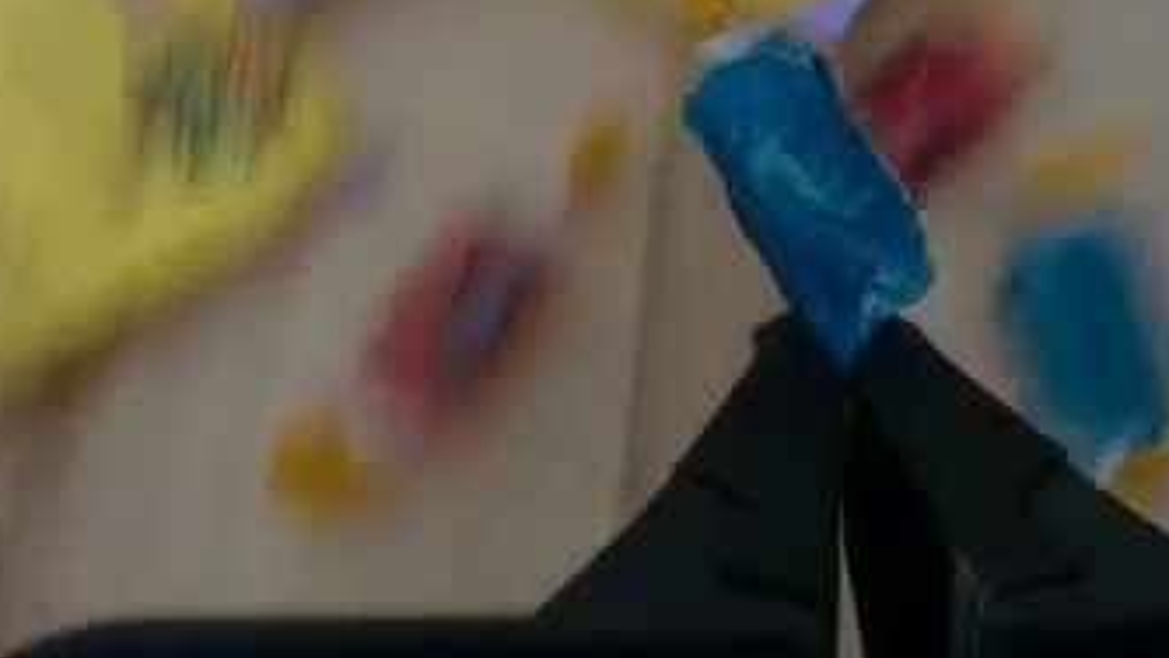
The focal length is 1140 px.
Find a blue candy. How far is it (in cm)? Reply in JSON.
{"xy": [824, 204], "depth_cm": 10.2}
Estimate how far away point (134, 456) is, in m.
0.146
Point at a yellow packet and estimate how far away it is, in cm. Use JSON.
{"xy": [8, 145], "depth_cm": 15.4}
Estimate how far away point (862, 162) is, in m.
0.105
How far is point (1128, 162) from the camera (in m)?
0.157
